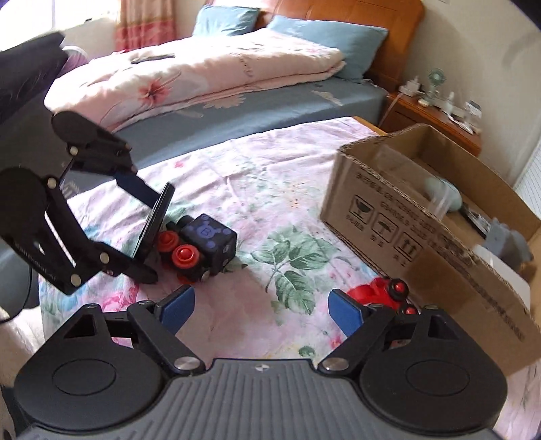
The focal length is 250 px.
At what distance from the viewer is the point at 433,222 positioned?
14.0cm

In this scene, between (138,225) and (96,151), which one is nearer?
(96,151)

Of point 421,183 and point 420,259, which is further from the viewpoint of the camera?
point 421,183

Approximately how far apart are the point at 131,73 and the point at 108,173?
513mm

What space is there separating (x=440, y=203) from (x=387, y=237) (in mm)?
67

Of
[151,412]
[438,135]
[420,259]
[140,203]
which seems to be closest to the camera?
[151,412]

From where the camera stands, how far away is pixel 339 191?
0.656ft

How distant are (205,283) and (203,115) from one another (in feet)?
1.668

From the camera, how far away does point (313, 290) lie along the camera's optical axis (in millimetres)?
189

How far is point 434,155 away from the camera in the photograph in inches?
12.11

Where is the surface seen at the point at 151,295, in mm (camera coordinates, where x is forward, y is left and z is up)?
(173, 83, -48)

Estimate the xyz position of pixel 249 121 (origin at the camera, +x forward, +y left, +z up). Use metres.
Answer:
(0.569, 0.030, 0.267)

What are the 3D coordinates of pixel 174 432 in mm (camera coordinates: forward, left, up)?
(33, 16, -37)

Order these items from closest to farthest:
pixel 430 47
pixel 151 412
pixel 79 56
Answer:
pixel 151 412, pixel 79 56, pixel 430 47

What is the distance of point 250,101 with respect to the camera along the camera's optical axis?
2.131ft

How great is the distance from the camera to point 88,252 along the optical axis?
0.423ft

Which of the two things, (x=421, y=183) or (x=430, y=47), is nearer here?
(x=421, y=183)

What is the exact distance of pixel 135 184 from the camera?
0.197m

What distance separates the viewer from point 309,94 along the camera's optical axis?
754mm

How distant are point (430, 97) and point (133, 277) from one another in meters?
1.345

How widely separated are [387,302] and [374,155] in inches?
5.63

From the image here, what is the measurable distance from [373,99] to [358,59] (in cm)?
24.6

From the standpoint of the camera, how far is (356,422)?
35mm
